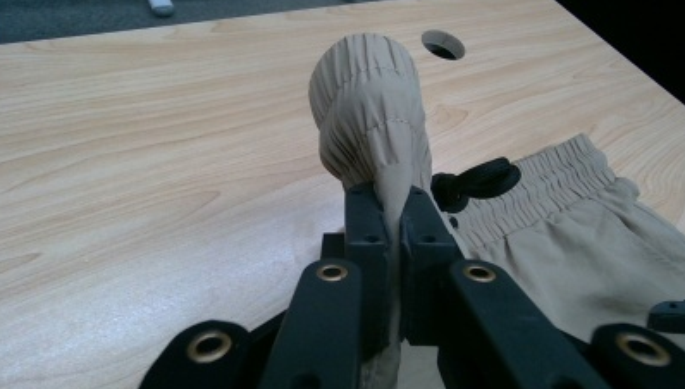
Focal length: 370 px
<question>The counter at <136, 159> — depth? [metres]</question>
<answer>0.245</answer>
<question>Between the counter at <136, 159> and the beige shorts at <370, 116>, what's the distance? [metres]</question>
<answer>0.198</answer>
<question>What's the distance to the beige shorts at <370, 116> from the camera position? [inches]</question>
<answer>4.2</answer>
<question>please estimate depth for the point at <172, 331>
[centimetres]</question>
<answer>19.4</answer>
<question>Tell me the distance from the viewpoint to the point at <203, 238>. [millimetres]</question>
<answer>225</answer>
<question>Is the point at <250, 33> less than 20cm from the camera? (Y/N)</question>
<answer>N</answer>
